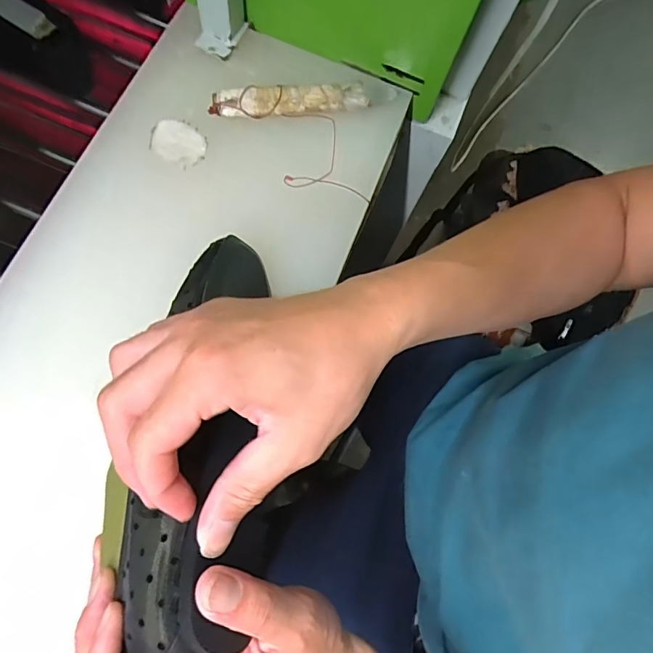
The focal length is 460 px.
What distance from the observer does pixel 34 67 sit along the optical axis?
1.475 ft

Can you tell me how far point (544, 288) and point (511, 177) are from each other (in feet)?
1.547

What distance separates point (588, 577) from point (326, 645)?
14.3 centimetres

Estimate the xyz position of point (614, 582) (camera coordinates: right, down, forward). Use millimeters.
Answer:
(136, 121, 218)

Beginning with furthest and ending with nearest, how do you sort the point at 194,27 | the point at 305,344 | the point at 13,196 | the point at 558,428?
the point at 13,196
the point at 194,27
the point at 558,428
the point at 305,344

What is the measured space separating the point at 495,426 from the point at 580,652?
13.4 centimetres

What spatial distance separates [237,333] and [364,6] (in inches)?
13.66

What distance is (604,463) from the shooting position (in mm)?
242

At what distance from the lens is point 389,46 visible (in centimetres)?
43.3

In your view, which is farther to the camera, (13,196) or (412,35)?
(13,196)

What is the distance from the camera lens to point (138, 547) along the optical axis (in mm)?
234

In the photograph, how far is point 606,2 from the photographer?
4.596 ft

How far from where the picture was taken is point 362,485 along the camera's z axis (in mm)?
503

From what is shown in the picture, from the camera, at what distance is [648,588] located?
8.03 inches

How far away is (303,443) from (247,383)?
0.041 meters

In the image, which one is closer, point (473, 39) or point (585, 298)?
point (585, 298)

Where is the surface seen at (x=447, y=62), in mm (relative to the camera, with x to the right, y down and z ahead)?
(117, -255, 446)

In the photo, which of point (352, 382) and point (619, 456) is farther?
point (619, 456)

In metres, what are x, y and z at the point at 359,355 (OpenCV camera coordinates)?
(0.015, 0.013, 0.215)

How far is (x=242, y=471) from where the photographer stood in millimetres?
220

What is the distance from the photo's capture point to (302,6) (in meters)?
0.436

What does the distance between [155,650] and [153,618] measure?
0.043 feet

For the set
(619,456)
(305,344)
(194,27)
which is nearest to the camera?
(305,344)
